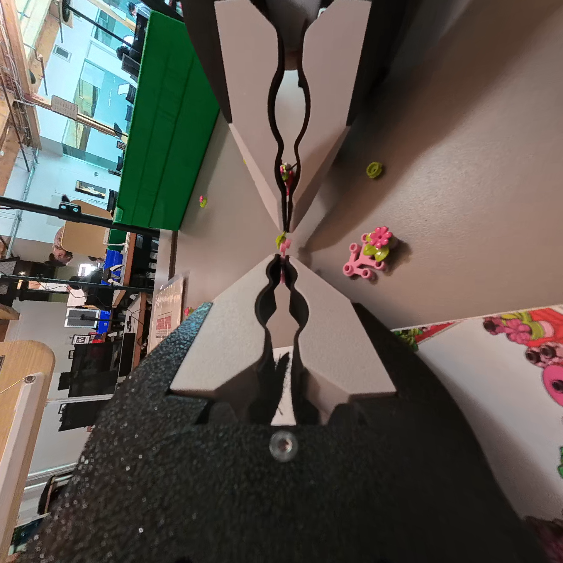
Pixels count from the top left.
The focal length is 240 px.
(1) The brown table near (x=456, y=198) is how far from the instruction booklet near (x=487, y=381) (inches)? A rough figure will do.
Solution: 3 in
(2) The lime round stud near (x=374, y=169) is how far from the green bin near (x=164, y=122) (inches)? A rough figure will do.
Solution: 13 in
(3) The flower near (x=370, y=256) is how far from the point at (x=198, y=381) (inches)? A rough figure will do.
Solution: 4 in
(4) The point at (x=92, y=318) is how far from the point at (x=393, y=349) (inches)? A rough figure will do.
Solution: 148 in
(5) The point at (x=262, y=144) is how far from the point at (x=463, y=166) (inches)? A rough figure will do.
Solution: 3 in
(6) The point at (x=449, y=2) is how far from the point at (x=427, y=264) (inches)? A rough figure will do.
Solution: 5 in
